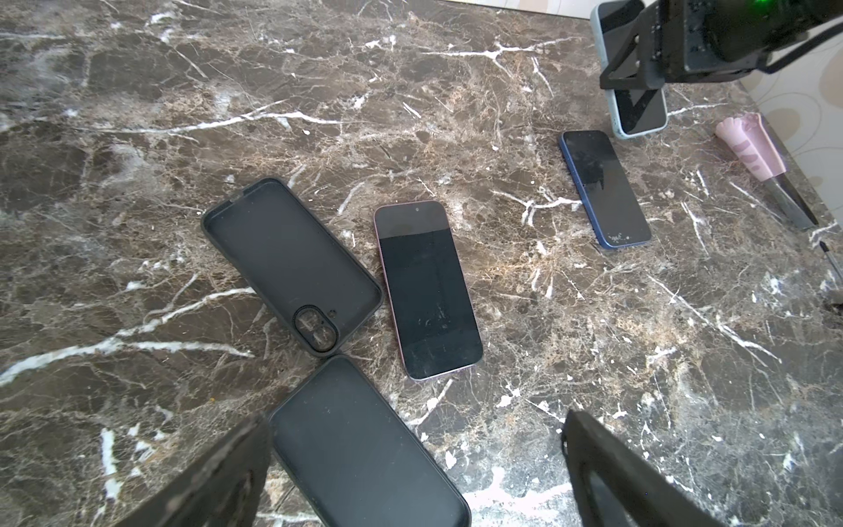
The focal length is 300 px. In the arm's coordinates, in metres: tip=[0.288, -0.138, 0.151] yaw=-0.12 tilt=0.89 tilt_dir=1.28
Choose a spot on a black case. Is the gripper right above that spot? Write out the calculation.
Black case: pixel (365, 456)
Where the gripper would land: (375, 415)
Error right in the image ~ -0.006 m
Error up in the image ~ -0.025 m
Image right, in the arm's axes = (cos(yaw), sin(yaw)) = (cos(-0.12), sin(-0.12)) = (0.993, -0.120)
Image up, in the arm's axes = (-sin(yaw), cos(yaw)) = (0.120, 0.993)
Move = error right * image right + error up * image up = -0.006 * (0.993, -0.120) + (-0.025) * (0.120, 0.993) = (-0.009, -0.024) m
Goal = tip + move = (0.288, -0.138) + (-0.009, -0.024) = (0.279, -0.162) m
Length of the move = sqrt((-0.009)**2 + (-0.024)**2) = 0.026 m
Lined up (within 0.02 m)? 0.026 >= 0.02, so no
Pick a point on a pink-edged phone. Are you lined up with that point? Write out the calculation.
Pink-edged phone: pixel (426, 292)
Where the gripper would land: (375, 415)
Error right in the image ~ 0.038 m
Error up in the image ~ 0.090 m
Image right, in the arm's axes = (cos(yaw), sin(yaw)) = (cos(-0.12), sin(-0.12)) = (0.993, -0.120)
Image up, in the arm's axes = (-sin(yaw), cos(yaw)) = (0.120, 0.993)
Move = error right * image right + error up * image up = 0.038 * (0.993, -0.120) + 0.090 * (0.120, 0.993) = (0.049, 0.085) m
Goal = tip + move = (0.288, -0.138) + (0.049, 0.085) = (0.337, -0.053) m
Length of the move = sqrt(0.049**2 + 0.085**2) = 0.098 m
Lined up (within 0.02 m)? 0.098 >= 0.02, so no
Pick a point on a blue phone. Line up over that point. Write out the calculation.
Blue phone: pixel (604, 189)
Where the gripper would land: (375, 415)
Error right in the image ~ 0.255 m
Error up in the image ~ 0.221 m
Image right, in the arm's axes = (cos(yaw), sin(yaw)) = (cos(-0.12), sin(-0.12)) = (0.993, -0.120)
Image up, in the arm's axes = (-sin(yaw), cos(yaw)) = (0.120, 0.993)
Move = error right * image right + error up * image up = 0.255 * (0.993, -0.120) + 0.221 * (0.120, 0.993) = (0.280, 0.189) m
Goal = tip + move = (0.288, -0.138) + (0.280, 0.189) = (0.568, 0.051) m
Length of the move = sqrt(0.280**2 + 0.189**2) = 0.338 m
Already lined up (within 0.02 m)? 0.338 >= 0.02, so no
